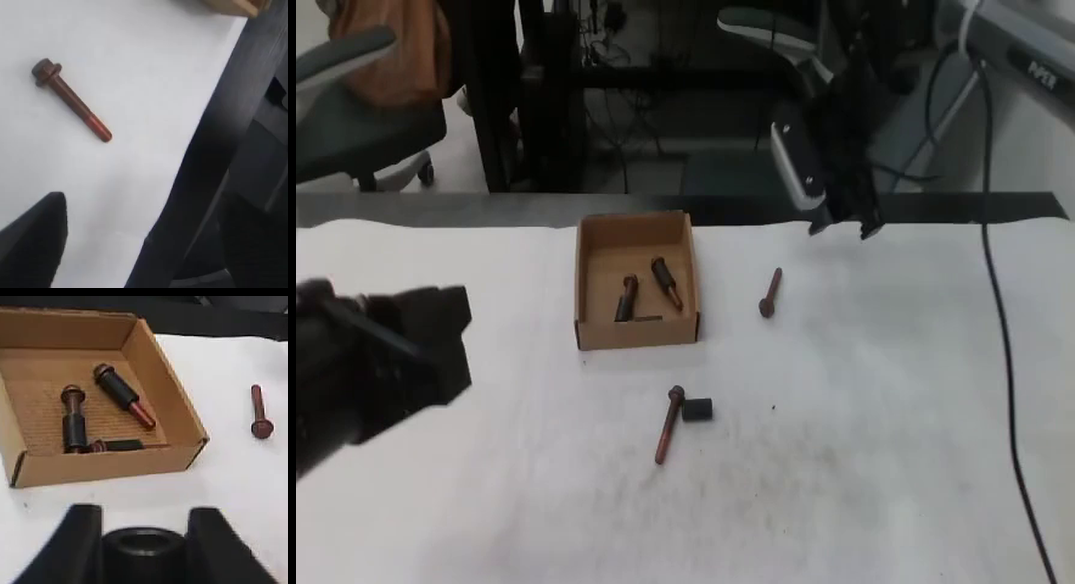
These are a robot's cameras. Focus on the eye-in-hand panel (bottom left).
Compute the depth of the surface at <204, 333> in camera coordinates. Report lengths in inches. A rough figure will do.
25 inches.
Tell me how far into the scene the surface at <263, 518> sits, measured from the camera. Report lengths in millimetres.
Roughly 478 millimetres from the viewpoint.
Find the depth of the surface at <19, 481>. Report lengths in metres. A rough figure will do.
I'd say 0.41 metres.
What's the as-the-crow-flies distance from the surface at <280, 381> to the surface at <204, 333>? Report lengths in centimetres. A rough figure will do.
The distance is about 10 centimetres.
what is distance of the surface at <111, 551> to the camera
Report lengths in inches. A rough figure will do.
Around 4 inches.
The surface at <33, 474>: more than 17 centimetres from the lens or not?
yes
